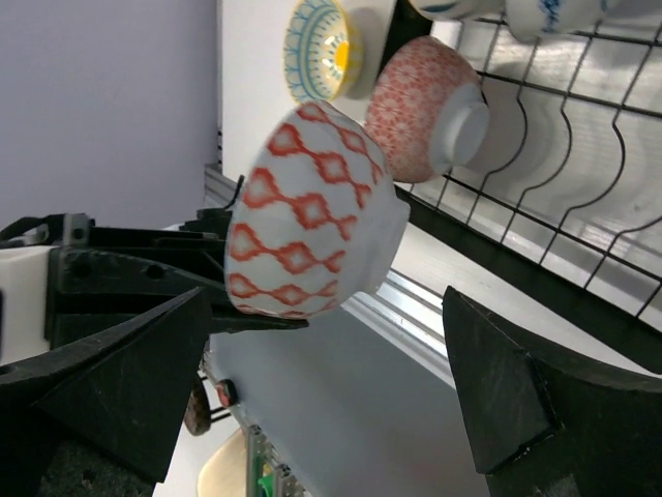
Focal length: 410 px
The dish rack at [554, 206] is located 0.24 m from the end effector's fingertips.
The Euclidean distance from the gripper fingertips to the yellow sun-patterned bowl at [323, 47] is 0.43 m.
